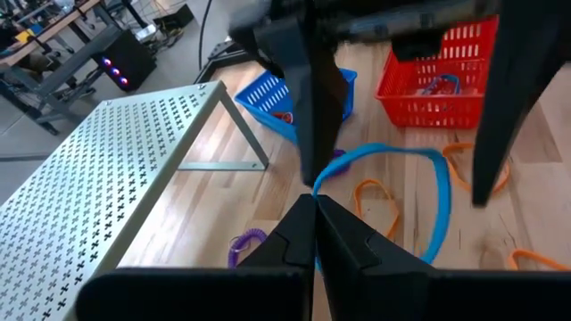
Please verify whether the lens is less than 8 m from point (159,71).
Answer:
Yes
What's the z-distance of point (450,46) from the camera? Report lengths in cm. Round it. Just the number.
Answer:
39
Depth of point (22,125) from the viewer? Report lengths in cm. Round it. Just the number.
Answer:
354
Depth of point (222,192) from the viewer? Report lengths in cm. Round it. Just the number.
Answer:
40
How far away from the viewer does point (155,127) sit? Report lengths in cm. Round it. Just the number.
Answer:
29
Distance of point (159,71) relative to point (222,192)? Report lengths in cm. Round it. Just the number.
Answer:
347
